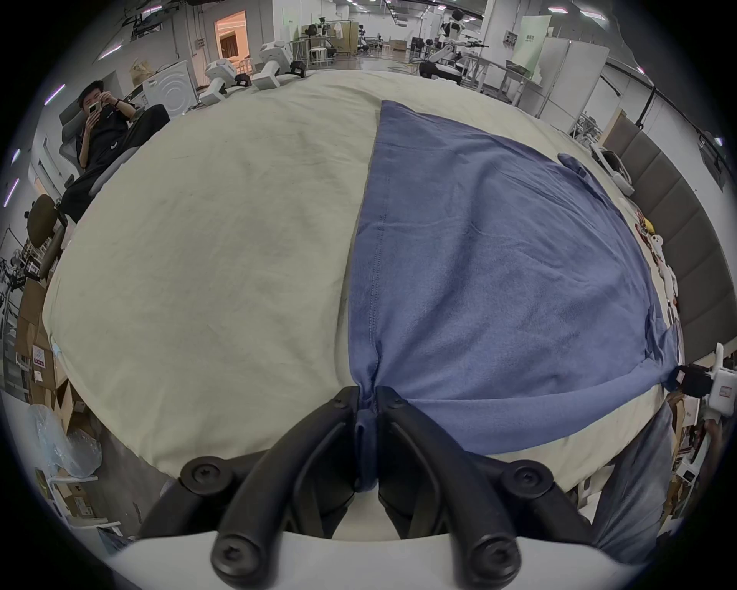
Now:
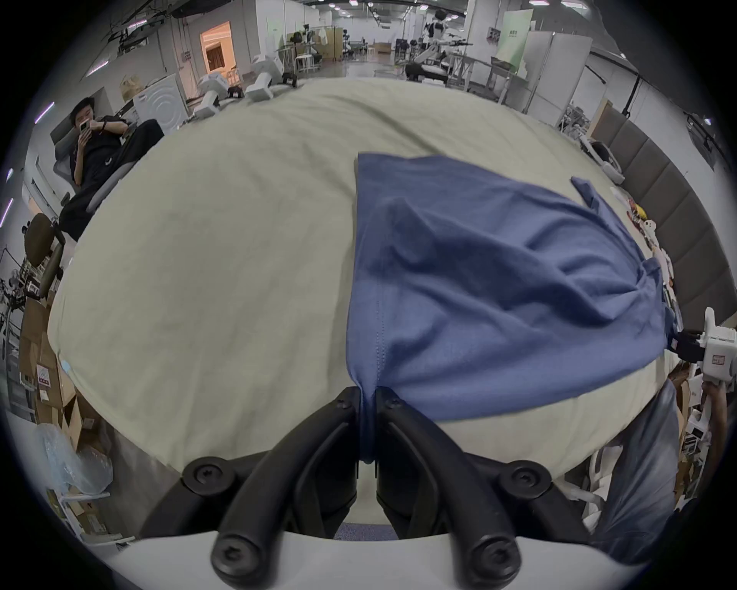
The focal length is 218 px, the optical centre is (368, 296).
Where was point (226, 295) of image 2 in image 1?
[203, 283]
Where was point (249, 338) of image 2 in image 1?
[220, 329]
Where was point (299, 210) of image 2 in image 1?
[286, 198]
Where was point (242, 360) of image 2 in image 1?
[211, 351]
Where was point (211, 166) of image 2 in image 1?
[208, 152]
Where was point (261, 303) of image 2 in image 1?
[235, 293]
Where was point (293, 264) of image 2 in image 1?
[271, 254]
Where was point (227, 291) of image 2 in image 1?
[204, 280]
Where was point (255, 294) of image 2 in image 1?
[231, 283]
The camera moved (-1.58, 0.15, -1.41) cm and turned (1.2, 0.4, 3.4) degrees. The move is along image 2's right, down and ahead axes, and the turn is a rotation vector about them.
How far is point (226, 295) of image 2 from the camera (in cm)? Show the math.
In image 1: (203, 283)
Lens distortion: too large to triangulate
Depth by eye ≈ 15.2 cm
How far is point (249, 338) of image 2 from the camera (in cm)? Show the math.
In image 1: (220, 329)
Lens distortion: too large to triangulate
Depth by eye ≈ 13.9 cm
